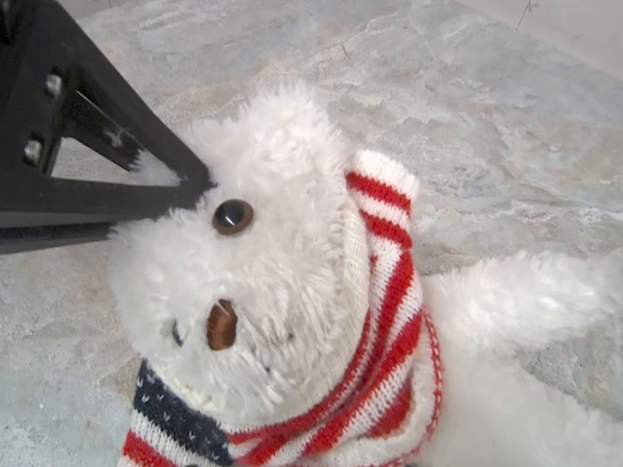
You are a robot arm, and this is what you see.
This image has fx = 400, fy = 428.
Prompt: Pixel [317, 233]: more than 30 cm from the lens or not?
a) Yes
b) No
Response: b)

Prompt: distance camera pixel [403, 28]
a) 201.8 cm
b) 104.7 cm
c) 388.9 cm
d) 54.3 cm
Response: d)

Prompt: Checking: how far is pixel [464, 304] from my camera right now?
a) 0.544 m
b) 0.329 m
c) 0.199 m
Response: c)

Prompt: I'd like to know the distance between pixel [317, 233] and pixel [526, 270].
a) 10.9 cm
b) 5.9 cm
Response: a)

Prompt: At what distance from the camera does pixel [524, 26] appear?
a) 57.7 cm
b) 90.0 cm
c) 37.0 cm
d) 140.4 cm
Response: a)

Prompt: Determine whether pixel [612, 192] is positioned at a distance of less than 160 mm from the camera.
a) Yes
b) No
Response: b)

